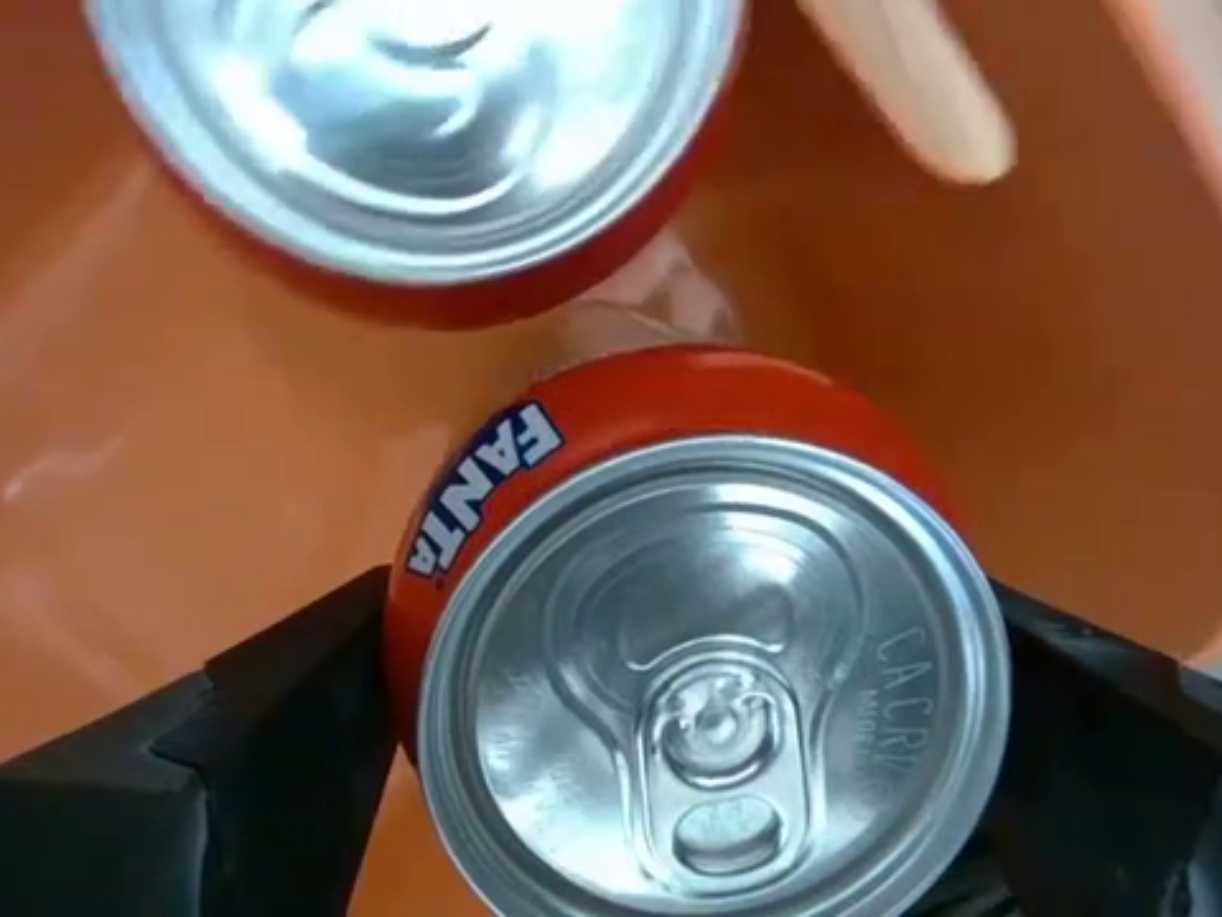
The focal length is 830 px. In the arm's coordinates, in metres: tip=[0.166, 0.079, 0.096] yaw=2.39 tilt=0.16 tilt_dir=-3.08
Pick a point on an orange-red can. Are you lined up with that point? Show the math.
Orange-red can: at (703, 668)
Going straight down, the gripper lands at: (665, 606)
Offset right in the image ≈ -0.003 m
Offset up in the image ≈ 0.008 m, ignoring height (the point only appears below the landing spot because of the viewpoint)
Image right, in the arm's axes = (cos(yaw), sin(yaw)) = (cos(2.39), sin(2.39)) = (-0.731, 0.683)
Image up, in the arm's axes = (-sin(yaw), cos(yaw)) = (-0.683, -0.731)
Move = offset right · image right + offset up · image up = -0.003 · (-0.731, 0.683) + 0.008 · (-0.683, -0.731) = (-0.003, -0.008) m
Target = tip + move = (0.166, 0.079) + (-0.003, -0.008) = (0.163, 0.071) m
Distance to move = √((-0.003)² + (-0.008)²) = 0.009 m
Lined up (within 0.02 m)? 0.009 < 0.02, so yes
